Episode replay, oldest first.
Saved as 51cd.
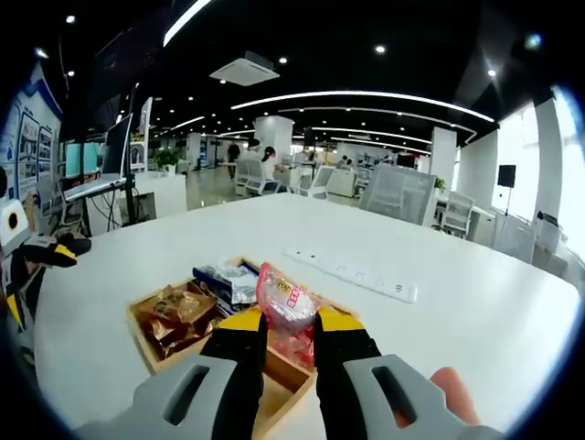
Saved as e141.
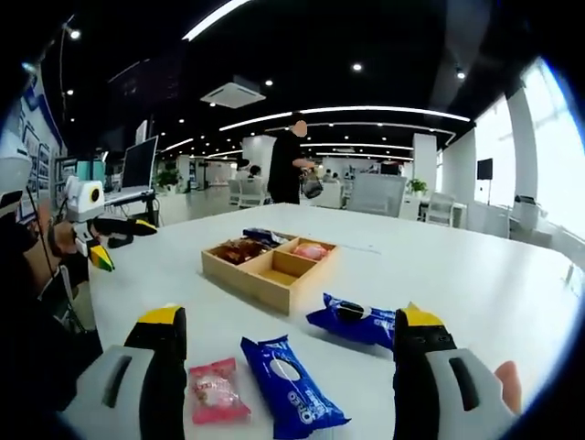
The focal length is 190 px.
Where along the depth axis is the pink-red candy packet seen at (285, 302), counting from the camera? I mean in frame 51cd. roughly 4.1 inches
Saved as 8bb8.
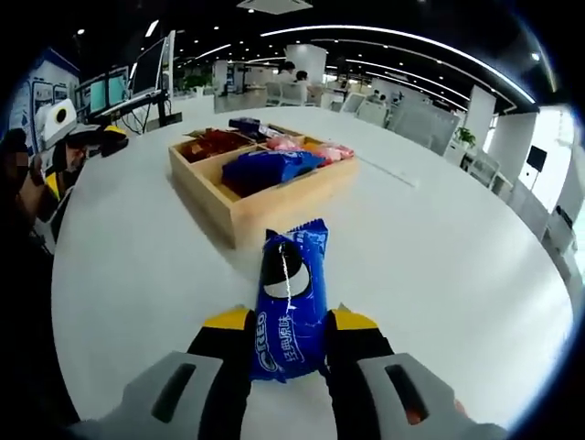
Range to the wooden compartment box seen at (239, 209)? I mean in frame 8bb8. roughly 5.7 inches
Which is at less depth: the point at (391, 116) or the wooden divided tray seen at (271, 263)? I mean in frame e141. the wooden divided tray seen at (271, 263)
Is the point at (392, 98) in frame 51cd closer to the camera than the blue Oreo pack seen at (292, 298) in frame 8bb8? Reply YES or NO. NO
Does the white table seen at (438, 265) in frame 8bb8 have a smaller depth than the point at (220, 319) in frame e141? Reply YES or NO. YES
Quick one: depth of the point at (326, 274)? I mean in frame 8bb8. roughly 6.2 inches
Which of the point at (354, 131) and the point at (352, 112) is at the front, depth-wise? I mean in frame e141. the point at (352, 112)
